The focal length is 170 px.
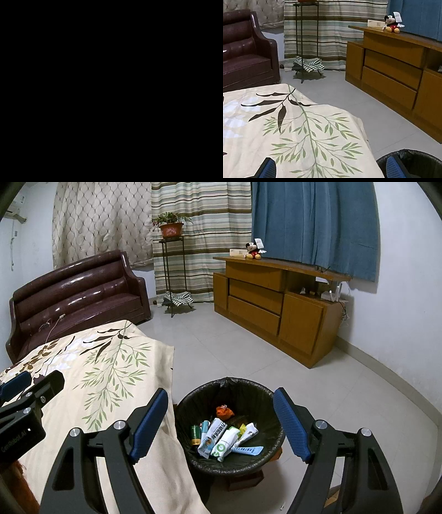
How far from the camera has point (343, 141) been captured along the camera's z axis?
11.77 inches

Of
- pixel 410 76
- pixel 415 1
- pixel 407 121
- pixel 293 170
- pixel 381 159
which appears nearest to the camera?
pixel 293 170

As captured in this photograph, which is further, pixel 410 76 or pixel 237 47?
pixel 237 47

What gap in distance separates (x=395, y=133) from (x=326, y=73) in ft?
4.494

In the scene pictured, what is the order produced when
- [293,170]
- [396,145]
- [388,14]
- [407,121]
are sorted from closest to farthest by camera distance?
1. [293,170]
2. [396,145]
3. [407,121]
4. [388,14]

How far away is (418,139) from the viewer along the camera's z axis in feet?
3.857

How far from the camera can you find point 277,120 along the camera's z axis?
0.353m

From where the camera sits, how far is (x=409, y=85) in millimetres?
1314

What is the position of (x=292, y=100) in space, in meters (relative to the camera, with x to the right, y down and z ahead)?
(-0.111, 0.030, 0.471)

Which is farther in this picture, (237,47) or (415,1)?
(237,47)

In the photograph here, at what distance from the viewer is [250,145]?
280mm

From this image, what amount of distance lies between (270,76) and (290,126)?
1.683 metres

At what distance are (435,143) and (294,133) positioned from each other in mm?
1222

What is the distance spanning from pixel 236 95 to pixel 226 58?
1678mm

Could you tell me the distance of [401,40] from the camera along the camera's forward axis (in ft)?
4.119

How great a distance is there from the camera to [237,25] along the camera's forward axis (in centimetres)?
192.8

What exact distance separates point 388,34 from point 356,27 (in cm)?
45.9

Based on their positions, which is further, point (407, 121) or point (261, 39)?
point (261, 39)

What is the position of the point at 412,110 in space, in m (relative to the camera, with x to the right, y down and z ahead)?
(0.664, 0.159, 1.330)

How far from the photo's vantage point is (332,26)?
2194 millimetres

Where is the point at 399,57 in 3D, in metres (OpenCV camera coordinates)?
(0.540, -0.268, 1.319)

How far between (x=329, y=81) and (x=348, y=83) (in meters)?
0.231

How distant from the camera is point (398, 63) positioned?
4.485 feet
